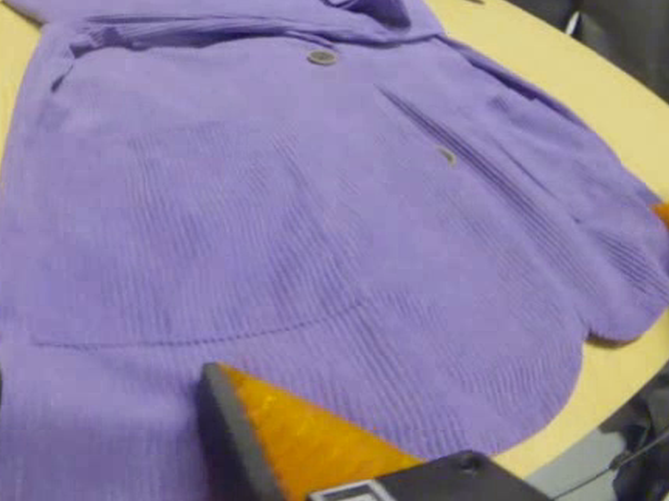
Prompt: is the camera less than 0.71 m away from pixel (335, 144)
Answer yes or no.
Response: yes

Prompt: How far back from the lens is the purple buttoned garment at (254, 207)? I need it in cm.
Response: 25.6 cm

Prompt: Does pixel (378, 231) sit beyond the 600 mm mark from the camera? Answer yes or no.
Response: no

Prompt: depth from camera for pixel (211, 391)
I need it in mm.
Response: 152 mm

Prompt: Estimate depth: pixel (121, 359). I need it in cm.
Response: 17.3 cm

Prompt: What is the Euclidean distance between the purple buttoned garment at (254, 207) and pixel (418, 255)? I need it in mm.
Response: 93 mm

